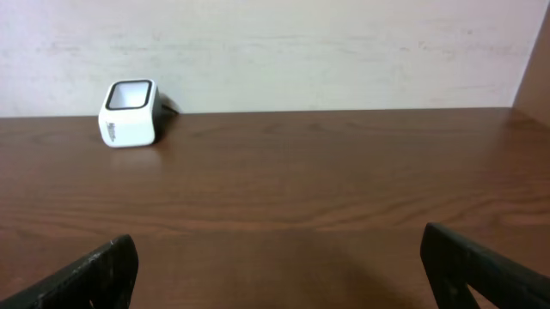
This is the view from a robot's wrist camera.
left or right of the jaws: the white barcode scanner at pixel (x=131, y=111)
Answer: Left, no doubt.
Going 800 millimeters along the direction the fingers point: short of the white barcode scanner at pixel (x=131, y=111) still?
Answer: no
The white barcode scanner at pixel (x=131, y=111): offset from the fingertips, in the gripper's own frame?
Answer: Move 239 millimeters left, 57 millimeters down and 377 millimeters forward.
